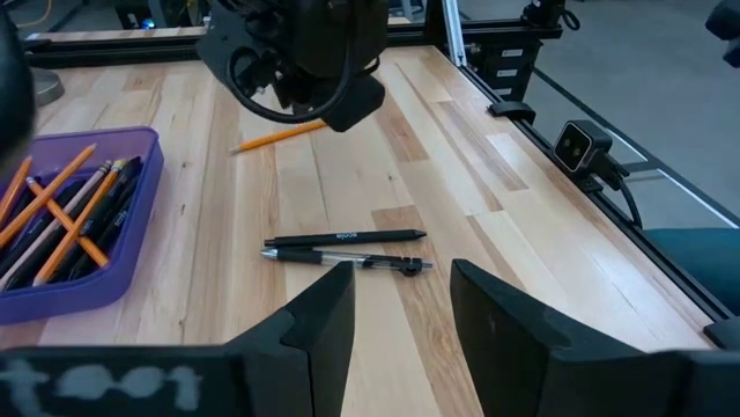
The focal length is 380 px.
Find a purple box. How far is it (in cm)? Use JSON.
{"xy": [50, 300], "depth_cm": 26.1}
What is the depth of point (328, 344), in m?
0.067
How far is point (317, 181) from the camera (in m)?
0.408
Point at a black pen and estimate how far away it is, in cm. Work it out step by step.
Position in the image: (409, 265)
Edge pixels: (261, 254), (430, 268)
Apparent span = √((430 - 261)² + (268 - 254)²) = 170 px
Real span ≈ 14.5 cm
Distance from the camera = focal length · real span / apparent span = 380 · 14.5 / 170 = 32.4 cm
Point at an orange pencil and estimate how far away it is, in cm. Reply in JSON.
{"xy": [81, 158], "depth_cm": 37.9}
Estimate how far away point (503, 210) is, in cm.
38.2
